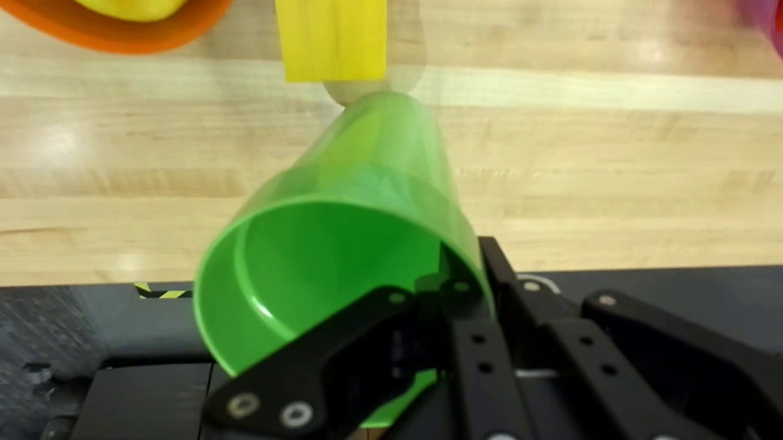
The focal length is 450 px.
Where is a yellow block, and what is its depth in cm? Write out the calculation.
Location: (336, 39)
Opposite edges: (280, 41), (386, 41)
Size in pixels = 386 - 280 = 106 px
Real size ~ 5.0 cm
Depth = focal length * real size / size in pixels = 450 * 5.0 / 106 = 21.2 cm
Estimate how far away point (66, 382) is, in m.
2.140
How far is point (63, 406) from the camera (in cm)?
206.5
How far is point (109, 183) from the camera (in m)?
0.307
